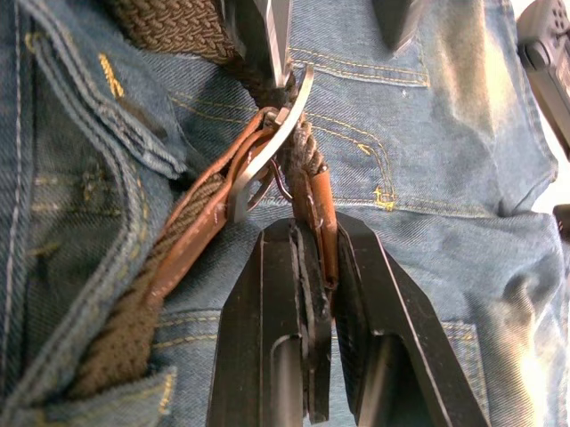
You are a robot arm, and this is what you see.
Kindly provide the distance between the braided belt seen at (170,249) and point (343,141). -> approximately 13.5 centimetres
Give the depth of the braided belt seen at (170,249) relative to the camera. -> approximately 7.8 centimetres
distance from camera to point (29,145)? -> approximately 9.6 centimetres
Tell me: point (525,318) or the buckle seen at (271,142), which is nearer the camera? -> the buckle seen at (271,142)
Could you tell me how far apart point (133,16) and point (443,190) really are? -> approximately 20.9 centimetres
